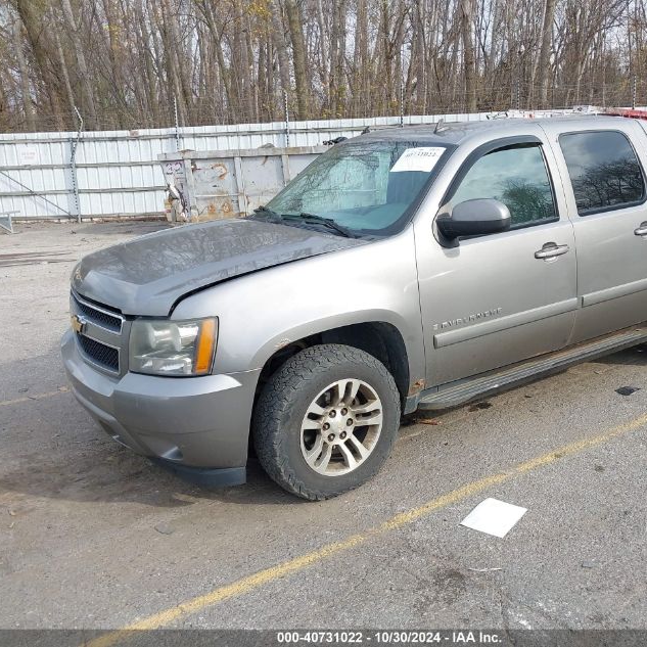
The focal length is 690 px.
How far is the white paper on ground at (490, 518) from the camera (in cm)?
336.1
